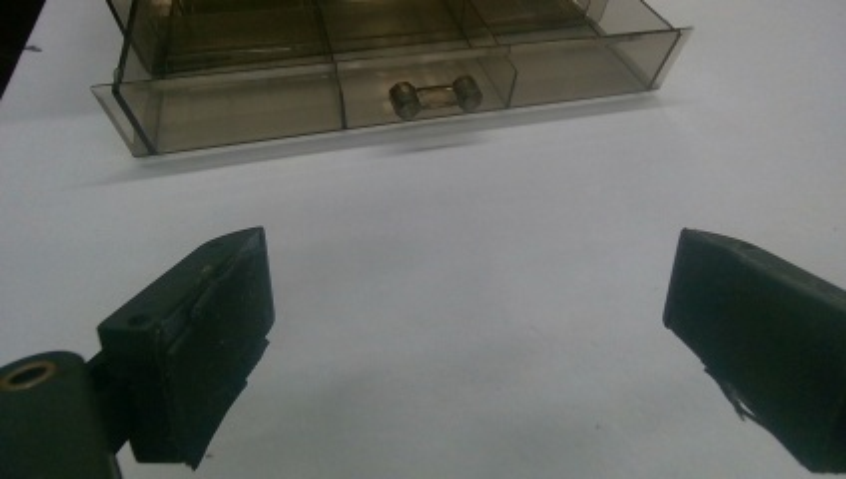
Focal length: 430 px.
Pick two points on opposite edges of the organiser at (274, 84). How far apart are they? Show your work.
Real span ~ 22.3 cm
Edge pixels: (114, 77), (663, 77)
Apparent span = 663 - 114 = 549 px
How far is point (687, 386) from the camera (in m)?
0.126
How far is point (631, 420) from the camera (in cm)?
12.0
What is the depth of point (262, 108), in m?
0.160
